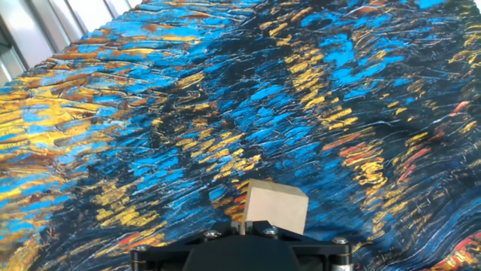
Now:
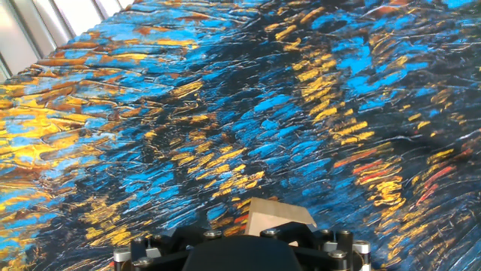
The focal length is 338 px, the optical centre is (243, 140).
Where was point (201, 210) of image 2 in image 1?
[203, 191]
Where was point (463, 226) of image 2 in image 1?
[438, 202]
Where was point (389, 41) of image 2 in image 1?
[370, 37]
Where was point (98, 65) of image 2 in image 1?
[108, 59]
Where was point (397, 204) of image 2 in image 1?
[380, 183]
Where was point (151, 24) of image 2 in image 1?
[157, 22]
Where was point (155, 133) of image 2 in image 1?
[161, 121]
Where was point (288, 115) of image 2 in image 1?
[282, 103]
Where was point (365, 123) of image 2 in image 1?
[350, 110]
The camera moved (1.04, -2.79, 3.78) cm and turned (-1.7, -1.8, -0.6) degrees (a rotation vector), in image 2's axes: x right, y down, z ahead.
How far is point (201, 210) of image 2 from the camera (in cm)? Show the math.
Same point in image 1: (203, 191)
Lens distortion: small
Corrected for the turn = (203, 191) rotated by (1.7, 1.8, 0.6) degrees = (213, 180)
Parallax in y = 180 - 210 = -30 px
Pixels from centre = 180 - 140 = 40 px
Depth = (focal length × move down - pixels from centre × move ahead) / parallax = (338 × (-2.79) - 40 × 3.78) / (-30) = (-943.02 - 151.2) / (-30) = -1094.22 / (-30) = 36.5 cm
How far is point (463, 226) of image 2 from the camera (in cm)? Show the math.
Same point in image 1: (438, 202)
Lens distortion: small
Corrected for the turn = (438, 202) rotated by (1.7, 1.8, 0.6) degrees = (451, 195)
Parallax in y = 195 - 226 = -31 px
Pixels from centre = 195 - 140 = 55 px
Depth = (focal length × move down - pixels from centre × move ahead) / parallax = (338 × (-2.79) - 55 × 3.78) / (-31) = (-943.02 - 207.9) / (-31) = -1150.92 / (-31) = 37.1 cm
